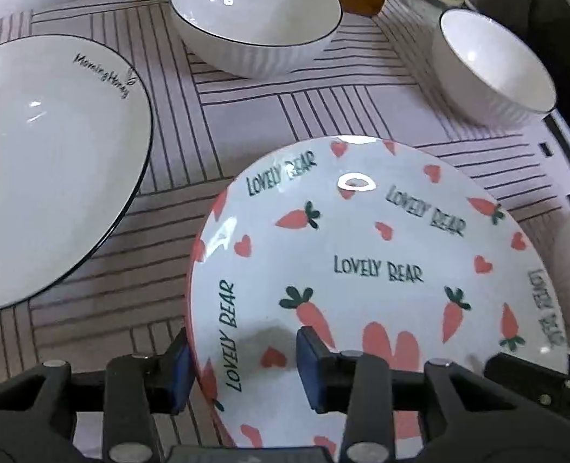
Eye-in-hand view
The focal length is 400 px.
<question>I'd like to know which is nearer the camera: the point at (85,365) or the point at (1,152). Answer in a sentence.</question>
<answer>Of the two, the point at (85,365) and the point at (1,152), the one nearest the camera is the point at (85,365).</answer>
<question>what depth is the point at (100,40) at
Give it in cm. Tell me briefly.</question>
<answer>The depth of the point at (100,40) is 28.1 cm.</answer>
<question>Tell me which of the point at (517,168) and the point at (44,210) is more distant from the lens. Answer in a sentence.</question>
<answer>From the camera's viewpoint, the farther of the point at (517,168) and the point at (44,210) is the point at (517,168).</answer>
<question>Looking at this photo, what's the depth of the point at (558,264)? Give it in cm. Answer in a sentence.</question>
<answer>From the lens, the point at (558,264) is about 24.1 cm away.</answer>
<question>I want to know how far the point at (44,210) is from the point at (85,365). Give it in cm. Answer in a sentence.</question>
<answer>The 3D distance between the point at (44,210) and the point at (85,365) comes to 10.0 cm.</answer>
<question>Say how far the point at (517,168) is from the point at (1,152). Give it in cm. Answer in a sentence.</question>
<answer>The actual distance between the point at (517,168) and the point at (1,152) is close to 41.3 cm.</answer>
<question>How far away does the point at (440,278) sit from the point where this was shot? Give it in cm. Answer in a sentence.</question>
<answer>Measured from the camera, the point at (440,278) is 20.8 cm away.</answer>
